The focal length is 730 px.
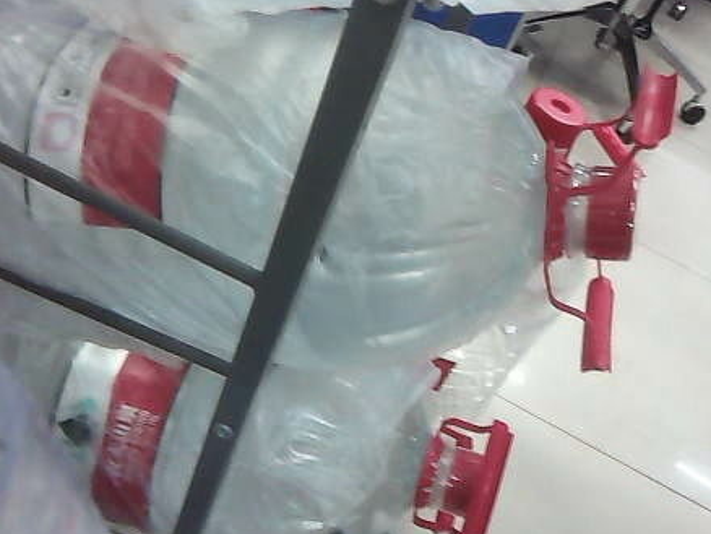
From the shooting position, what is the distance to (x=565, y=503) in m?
0.903

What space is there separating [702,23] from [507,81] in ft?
6.845

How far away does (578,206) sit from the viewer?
0.420 meters

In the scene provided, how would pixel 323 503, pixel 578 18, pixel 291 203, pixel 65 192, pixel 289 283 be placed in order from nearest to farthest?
pixel 291 203
pixel 289 283
pixel 65 192
pixel 323 503
pixel 578 18

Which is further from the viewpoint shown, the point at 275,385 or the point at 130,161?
the point at 275,385

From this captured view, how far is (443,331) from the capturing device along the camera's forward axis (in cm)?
43.4

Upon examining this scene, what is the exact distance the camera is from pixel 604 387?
3.459ft

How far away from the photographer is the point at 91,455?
591 millimetres

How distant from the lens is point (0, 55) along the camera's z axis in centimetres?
46.0

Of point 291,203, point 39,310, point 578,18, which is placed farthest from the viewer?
point 578,18

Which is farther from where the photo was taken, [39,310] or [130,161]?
[39,310]

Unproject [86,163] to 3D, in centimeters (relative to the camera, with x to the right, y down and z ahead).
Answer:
(-14.7, -5.7, 42.4)

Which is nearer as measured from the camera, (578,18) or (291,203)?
(291,203)

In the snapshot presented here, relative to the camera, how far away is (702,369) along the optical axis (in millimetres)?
1138

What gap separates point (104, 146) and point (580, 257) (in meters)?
0.282

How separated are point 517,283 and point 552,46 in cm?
140.3

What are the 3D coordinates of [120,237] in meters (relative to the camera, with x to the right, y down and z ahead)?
(-0.129, -0.016, 0.423)

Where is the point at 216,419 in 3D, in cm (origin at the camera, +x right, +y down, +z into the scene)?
(-7.8, 8.7, 43.0)

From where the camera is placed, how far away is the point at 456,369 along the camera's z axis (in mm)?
765

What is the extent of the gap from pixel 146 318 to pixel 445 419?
0.305 m

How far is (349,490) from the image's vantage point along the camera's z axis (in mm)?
571

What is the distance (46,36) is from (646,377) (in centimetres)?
94.1
